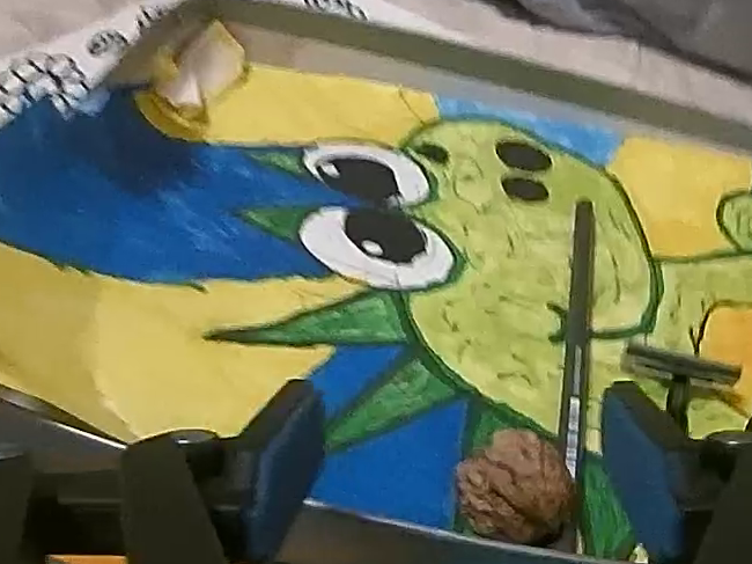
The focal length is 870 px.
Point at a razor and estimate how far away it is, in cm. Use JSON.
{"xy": [685, 368], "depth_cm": 27.8}
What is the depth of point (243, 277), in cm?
27.5
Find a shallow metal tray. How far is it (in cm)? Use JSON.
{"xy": [569, 79], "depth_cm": 39.9}
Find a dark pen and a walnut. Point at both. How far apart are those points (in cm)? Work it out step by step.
Dark pen: pixel (577, 322), depth ≈ 29.4 cm
Walnut: pixel (517, 484), depth ≈ 20.6 cm
Gap in the image plane ≈ 3.8 cm
Depth gap = 29.4 - 20.6 = 8.8 cm
Total distance = sqrt(gap in the image plane^2 + depth gap^2) = sqrt(3.8^2 + 8.8^2) = 9.6 cm
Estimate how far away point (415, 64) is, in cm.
39.5
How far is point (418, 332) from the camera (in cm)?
27.7
